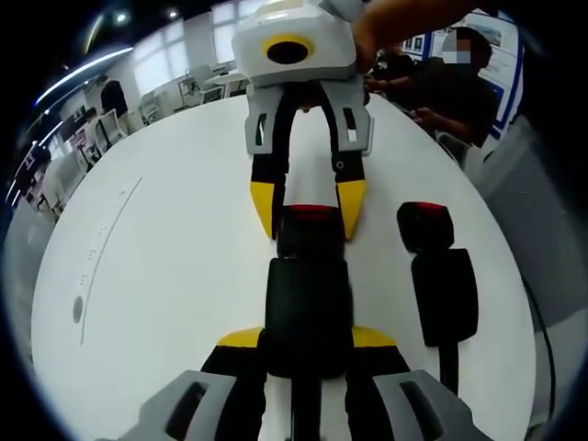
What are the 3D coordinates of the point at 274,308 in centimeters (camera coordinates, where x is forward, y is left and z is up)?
(10.9, 1.8, -4.3)

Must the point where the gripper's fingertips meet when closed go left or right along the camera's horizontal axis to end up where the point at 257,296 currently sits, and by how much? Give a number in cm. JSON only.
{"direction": "left", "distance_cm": 3.9}

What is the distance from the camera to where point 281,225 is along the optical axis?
149 millimetres

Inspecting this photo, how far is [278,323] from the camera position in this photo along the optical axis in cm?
10.3

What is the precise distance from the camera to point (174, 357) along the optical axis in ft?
0.348

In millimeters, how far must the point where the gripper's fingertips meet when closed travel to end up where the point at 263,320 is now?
36

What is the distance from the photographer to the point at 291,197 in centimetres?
19.8

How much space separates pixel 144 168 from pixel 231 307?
0.353 metres

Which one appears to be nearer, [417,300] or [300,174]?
[417,300]

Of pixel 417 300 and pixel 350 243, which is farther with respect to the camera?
pixel 350 243

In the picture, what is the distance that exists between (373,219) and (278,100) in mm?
137

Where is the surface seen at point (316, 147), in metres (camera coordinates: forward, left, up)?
(0.259, -0.017, 0.125)

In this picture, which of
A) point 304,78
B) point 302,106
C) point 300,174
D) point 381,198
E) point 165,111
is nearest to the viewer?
point 304,78

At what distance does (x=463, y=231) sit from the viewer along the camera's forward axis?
0.554 ft

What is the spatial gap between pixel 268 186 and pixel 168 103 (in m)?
4.502

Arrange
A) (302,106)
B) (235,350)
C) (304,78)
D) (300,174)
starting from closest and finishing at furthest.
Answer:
(235,350) → (304,78) → (302,106) → (300,174)

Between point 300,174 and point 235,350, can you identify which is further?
point 300,174

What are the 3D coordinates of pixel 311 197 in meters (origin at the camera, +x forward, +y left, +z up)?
(0.199, -0.008, 0.039)

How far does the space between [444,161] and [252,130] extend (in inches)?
12.13

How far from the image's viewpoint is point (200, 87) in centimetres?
130.2

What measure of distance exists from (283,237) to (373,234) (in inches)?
3.26

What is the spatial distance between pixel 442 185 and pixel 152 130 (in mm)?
789

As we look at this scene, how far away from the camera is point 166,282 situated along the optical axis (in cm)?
14.4

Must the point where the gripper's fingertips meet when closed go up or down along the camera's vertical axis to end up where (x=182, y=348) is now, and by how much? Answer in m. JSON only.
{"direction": "down", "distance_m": 0.031}

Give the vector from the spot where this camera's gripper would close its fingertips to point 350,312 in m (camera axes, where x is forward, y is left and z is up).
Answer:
(0.015, -0.030, 0.002)

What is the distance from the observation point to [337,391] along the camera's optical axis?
0.097 m

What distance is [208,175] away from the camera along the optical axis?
231 millimetres
